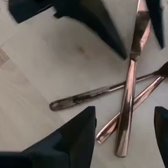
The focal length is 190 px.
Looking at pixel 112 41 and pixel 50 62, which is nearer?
pixel 112 41

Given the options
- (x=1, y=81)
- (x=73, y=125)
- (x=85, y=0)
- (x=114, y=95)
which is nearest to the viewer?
(x=73, y=125)

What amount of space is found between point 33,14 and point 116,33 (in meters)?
0.080

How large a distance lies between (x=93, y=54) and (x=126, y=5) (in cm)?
8.0

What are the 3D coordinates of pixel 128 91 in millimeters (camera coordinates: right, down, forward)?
(53, 9, 219)

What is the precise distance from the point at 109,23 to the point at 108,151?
13.8 centimetres

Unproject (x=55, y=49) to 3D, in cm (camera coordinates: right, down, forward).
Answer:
(-3.5, -4.4, 24.5)

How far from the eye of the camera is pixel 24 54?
249mm

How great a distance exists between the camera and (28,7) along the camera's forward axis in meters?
0.176

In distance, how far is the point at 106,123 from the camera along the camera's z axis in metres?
0.219

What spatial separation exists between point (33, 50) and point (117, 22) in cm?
11.2

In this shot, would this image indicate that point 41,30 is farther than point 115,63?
Yes

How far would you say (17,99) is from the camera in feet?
0.785

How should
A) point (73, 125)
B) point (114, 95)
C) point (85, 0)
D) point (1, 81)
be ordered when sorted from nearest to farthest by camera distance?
1. point (73, 125)
2. point (85, 0)
3. point (114, 95)
4. point (1, 81)

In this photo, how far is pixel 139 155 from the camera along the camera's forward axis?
20.8 centimetres

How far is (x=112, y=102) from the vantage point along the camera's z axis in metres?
0.222

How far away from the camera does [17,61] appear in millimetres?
249

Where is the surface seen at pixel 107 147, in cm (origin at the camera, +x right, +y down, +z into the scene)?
(2.8, 7.1, 21.4)

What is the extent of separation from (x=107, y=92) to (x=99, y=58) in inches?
1.74

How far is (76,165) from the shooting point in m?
0.067

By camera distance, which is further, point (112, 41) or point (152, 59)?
point (152, 59)

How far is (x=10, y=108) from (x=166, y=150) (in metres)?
0.197

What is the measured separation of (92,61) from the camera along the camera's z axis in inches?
9.25
